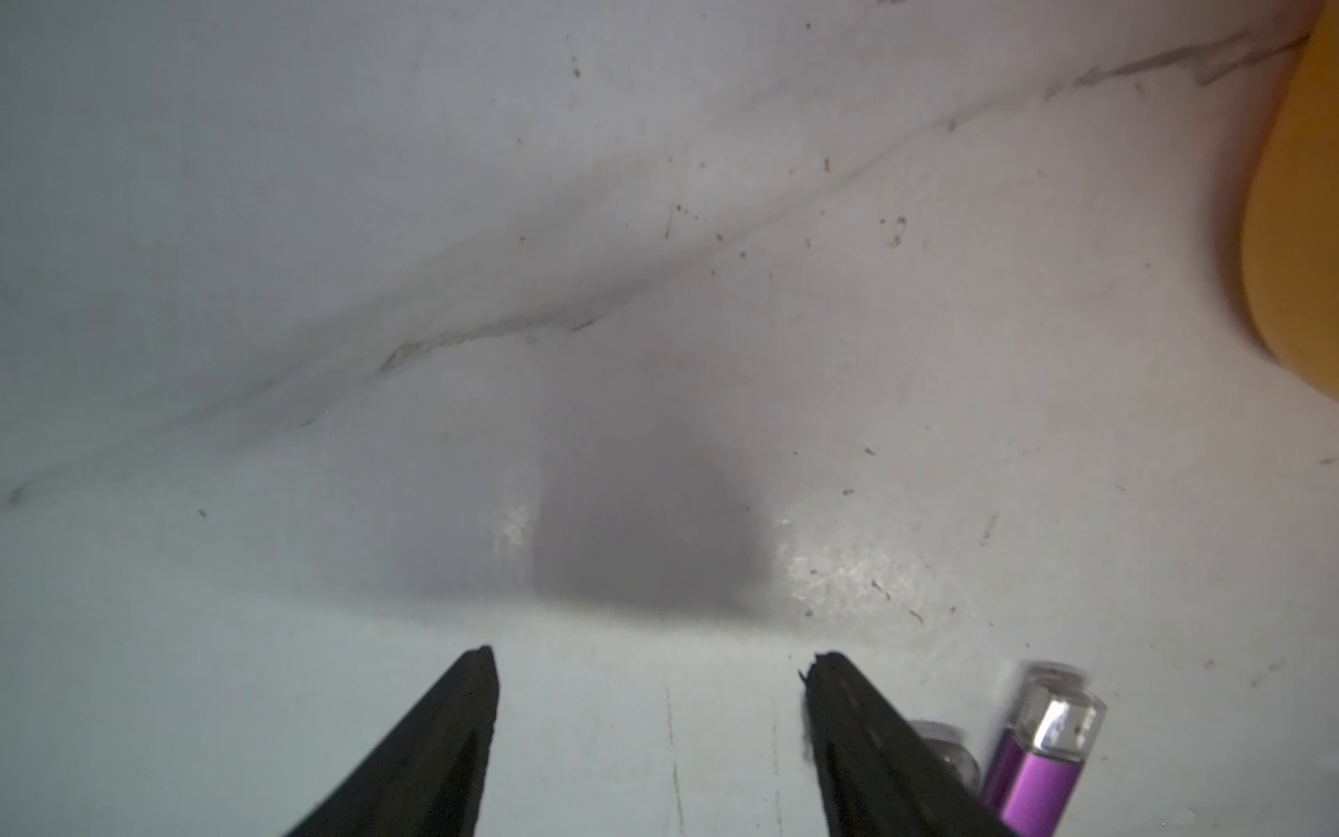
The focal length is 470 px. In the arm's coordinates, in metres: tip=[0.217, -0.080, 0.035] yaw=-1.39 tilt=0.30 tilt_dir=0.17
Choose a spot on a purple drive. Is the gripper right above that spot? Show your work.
Purple drive: pixel (1035, 768)
Where the gripper would land: (658, 613)
Gap right in the picture ~ 0.094 m
Gap up in the picture ~ -0.036 m
Picture right, in the arm's axes = (cos(yaw), sin(yaw)) = (cos(-1.39), sin(-1.39)) = (0.180, -0.984)
Picture up, in the arm's axes = (-sin(yaw), cos(yaw)) = (0.984, 0.180)
Move = gap right * picture right + gap up * picture up = 0.094 * (0.180, -0.984) + (-0.036) * (0.984, 0.180) = (-0.019, -0.099) m
New position = tip + move = (0.217, -0.080) + (-0.019, -0.099) = (0.198, -0.179) m
Length of the move = sqrt((-0.019)**2 + (-0.099)**2) = 0.101 m
Lined up (within 0.02 m)? 0.101 >= 0.02, so no
